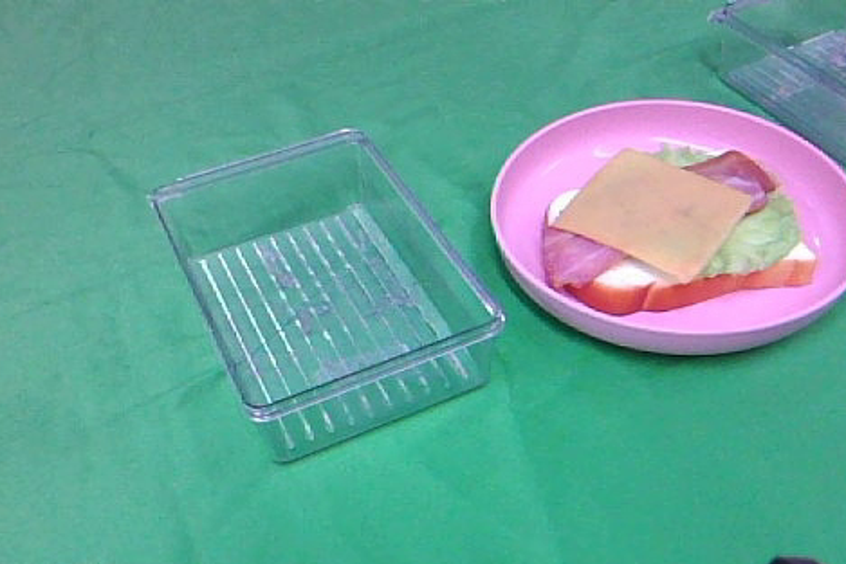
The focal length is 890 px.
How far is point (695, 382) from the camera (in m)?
0.464
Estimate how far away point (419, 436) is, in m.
0.448
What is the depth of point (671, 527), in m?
0.409
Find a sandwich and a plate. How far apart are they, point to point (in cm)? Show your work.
Sandwich: at (675, 226), depth: about 50.0 cm
Plate: at (560, 157), depth: about 56.9 cm
Difference across the image: about 7.9 cm
Depth difference = 56.9 - 50.0 = 6.9 cm
Distance = sqrt(difference across the image^2 + depth difference^2) = sqrt(7.9^2 + 6.9^2) = 10.5 cm
